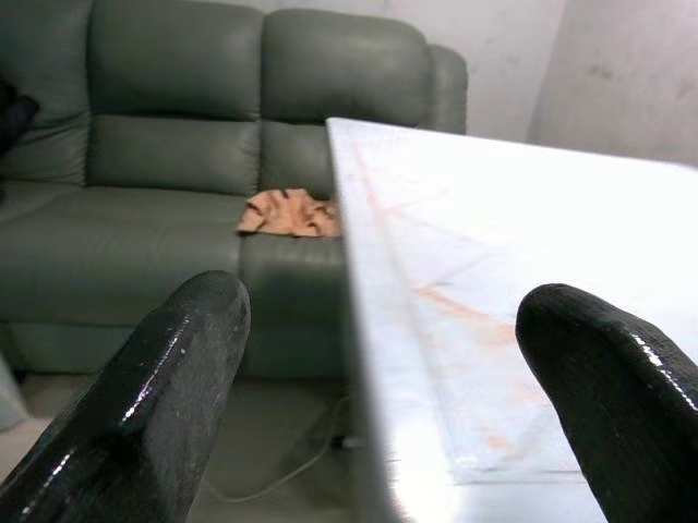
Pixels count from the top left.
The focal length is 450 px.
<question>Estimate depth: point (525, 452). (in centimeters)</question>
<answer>18.8 cm</answer>
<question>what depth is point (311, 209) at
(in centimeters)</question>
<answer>111.6 cm</answer>
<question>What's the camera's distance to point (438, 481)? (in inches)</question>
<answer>6.7 in</answer>
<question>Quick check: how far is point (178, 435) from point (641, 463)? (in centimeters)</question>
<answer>6.9 cm</answer>
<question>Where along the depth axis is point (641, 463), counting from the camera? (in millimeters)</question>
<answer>65 mm</answer>
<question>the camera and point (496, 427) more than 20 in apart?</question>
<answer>no</answer>
